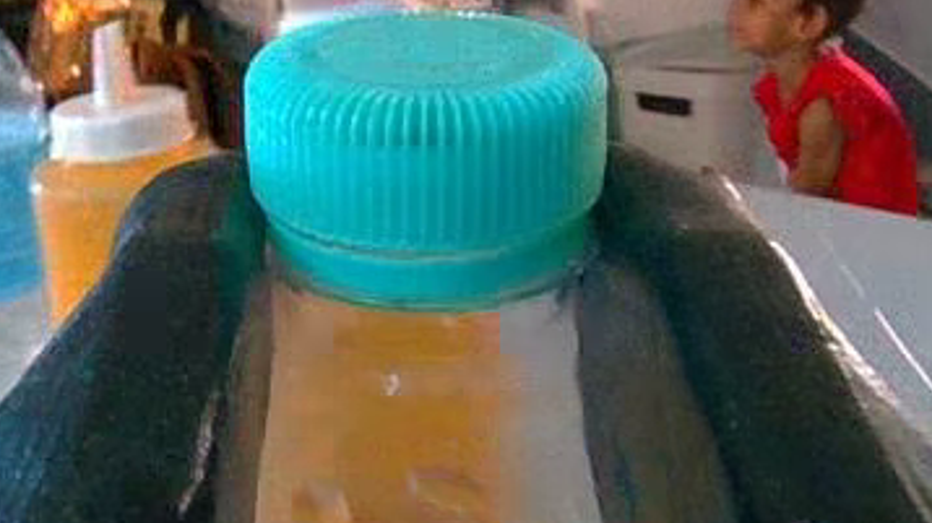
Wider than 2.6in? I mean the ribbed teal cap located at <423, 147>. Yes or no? no
